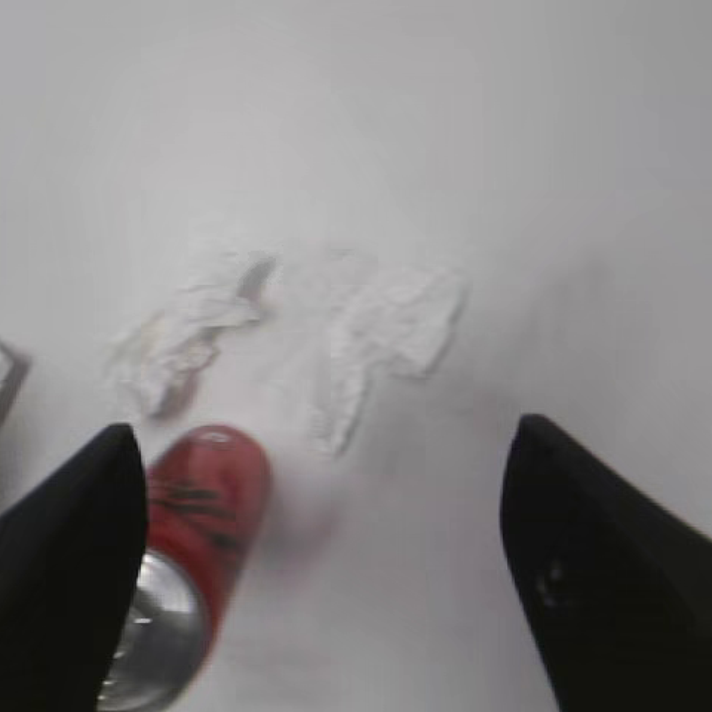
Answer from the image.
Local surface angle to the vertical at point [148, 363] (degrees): 60
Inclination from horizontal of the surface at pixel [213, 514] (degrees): 90
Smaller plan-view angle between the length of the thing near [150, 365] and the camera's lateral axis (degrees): 44
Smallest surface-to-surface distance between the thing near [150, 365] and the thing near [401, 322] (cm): 3
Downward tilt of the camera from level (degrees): 83
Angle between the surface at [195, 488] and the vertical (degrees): 1
